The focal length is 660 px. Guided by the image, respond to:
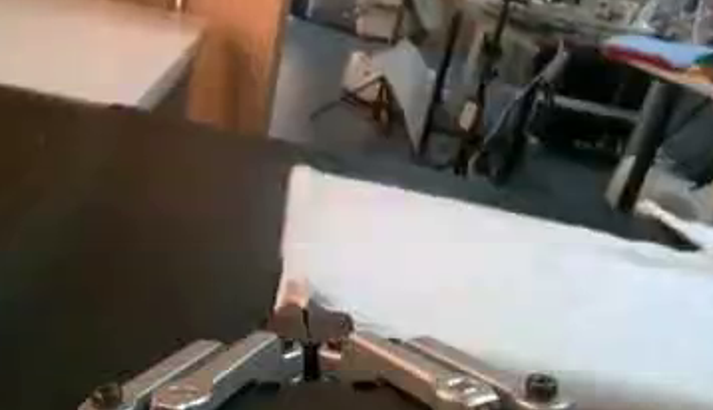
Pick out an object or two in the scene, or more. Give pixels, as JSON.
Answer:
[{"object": "T-shirt", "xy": [596, 295]}]

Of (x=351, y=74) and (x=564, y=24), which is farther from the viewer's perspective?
(x=351, y=74)

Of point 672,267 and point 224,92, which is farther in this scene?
point 224,92

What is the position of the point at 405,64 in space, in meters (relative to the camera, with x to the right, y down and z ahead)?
(0.264, -0.795, 3.737)

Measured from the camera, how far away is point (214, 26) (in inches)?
47.26

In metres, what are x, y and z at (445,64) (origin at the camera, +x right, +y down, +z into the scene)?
(0.479, -0.783, 3.705)

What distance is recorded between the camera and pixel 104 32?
904mm

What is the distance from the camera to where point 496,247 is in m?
0.50

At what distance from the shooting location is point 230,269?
0.41 metres

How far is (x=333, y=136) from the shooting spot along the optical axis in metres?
3.41

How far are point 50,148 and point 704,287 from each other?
1.667 ft

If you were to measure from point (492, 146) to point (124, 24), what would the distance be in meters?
2.00

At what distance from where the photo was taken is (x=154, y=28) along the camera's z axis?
980mm

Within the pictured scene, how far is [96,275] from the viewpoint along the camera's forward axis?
36.6cm

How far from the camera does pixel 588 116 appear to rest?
418.1 cm

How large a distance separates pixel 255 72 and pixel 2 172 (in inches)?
27.31

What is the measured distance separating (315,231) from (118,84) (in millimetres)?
359

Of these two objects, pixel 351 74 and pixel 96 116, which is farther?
pixel 351 74
